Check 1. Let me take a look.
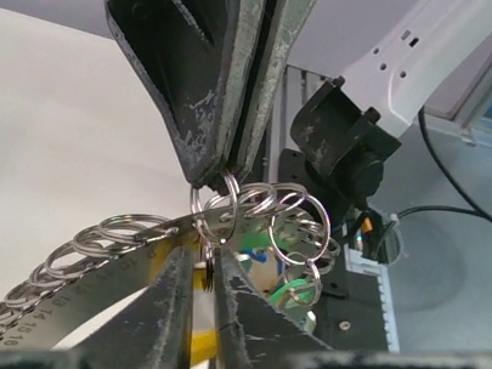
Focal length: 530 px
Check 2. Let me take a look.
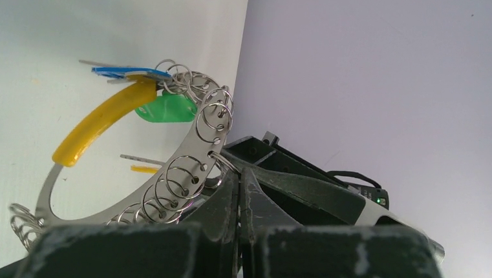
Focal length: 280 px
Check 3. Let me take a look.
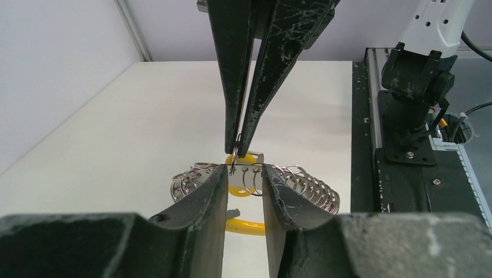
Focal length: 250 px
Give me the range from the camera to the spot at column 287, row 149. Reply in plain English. Along the camera's viewing axis, the spot at column 287, row 149 is 46.0 centimeters out.
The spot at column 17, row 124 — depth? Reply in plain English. The distance from the camera to the spot at column 17, row 124 comes out to 55.2 centimeters.
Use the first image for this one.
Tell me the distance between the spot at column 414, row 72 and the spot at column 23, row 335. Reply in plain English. The distance of the spot at column 414, row 72 from the spot at column 23, row 335 is about 37.2 centimeters.
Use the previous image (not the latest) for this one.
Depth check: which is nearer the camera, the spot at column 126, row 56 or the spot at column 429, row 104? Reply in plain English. Between the spot at column 126, row 56 and the spot at column 429, row 104, the one closer to the camera is the spot at column 126, row 56.
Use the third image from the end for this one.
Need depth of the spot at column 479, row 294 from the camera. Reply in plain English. The depth at the spot at column 479, row 294 is 56.2 centimeters.
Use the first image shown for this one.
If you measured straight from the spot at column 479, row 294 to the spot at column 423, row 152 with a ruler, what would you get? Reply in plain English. distance from the spot at column 479, row 294 to the spot at column 423, row 152 is roughly 23.4 centimeters
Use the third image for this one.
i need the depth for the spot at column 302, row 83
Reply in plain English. The spot at column 302, row 83 is at a depth of 61.1 centimeters.
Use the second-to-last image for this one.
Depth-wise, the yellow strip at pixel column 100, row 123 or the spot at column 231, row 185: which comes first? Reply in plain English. For the yellow strip at pixel column 100, row 123 versus the spot at column 231, row 185, closer to the camera is the spot at column 231, row 185.
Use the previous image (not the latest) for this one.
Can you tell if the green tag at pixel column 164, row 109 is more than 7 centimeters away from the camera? yes
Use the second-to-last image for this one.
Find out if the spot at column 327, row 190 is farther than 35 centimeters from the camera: no
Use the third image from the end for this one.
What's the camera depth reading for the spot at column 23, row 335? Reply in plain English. The distance from the camera to the spot at column 23, row 335 is 14.6 centimeters.
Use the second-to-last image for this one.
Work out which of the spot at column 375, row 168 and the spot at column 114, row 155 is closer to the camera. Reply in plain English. Comparing how far the spot at column 375, row 168 and the spot at column 114, row 155 are from the camera, the nearer is the spot at column 114, row 155.
